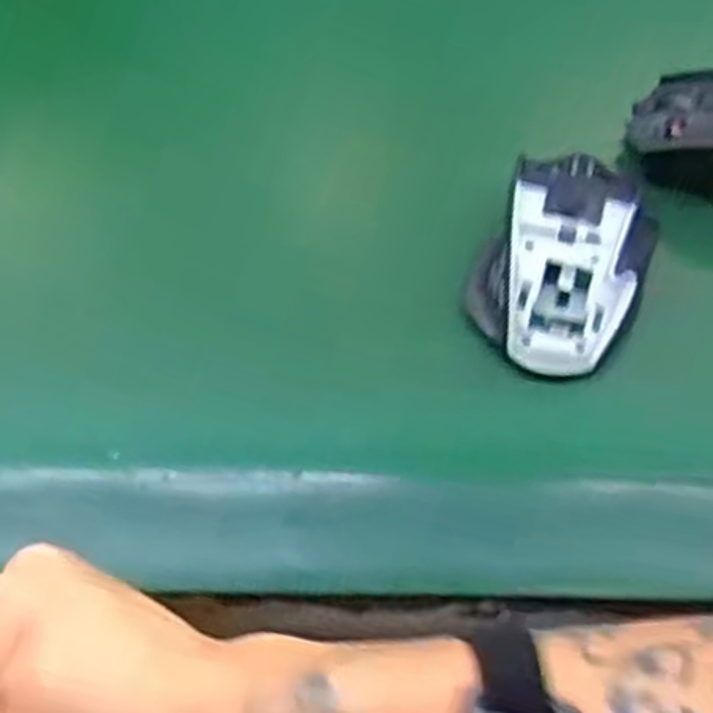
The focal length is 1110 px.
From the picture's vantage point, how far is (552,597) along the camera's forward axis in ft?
1.370

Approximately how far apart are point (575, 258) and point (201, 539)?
198 millimetres

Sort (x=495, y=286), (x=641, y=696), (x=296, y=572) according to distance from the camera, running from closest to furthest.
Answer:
1. (x=641, y=696)
2. (x=296, y=572)
3. (x=495, y=286)

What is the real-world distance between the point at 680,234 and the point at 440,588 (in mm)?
223

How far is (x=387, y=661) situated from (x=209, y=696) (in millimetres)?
57

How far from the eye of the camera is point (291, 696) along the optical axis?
1.065 ft

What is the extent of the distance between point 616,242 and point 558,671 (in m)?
0.212

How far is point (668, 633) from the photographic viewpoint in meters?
0.341

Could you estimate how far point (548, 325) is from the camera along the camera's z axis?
0.486 metres

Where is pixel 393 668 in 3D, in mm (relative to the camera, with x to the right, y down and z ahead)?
(11, 97, 338)

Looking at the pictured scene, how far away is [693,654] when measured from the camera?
33.1 centimetres

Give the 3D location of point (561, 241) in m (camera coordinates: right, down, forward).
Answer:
(0.088, -0.049, 0.483)

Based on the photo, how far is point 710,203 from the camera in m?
0.533

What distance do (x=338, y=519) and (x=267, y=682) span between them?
0.120 m

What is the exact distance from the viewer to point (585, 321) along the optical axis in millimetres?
481

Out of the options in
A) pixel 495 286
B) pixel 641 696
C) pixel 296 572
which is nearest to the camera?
pixel 641 696

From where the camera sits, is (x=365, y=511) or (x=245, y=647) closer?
(x=245, y=647)

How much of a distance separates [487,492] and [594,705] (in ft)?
0.473

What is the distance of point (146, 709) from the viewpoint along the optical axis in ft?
1.027

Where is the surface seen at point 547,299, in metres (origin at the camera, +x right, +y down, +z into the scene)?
(0.083, -0.024, 0.487)

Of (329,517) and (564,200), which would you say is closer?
(329,517)

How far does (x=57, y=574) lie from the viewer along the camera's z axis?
1.118 feet

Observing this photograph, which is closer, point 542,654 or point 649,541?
point 542,654
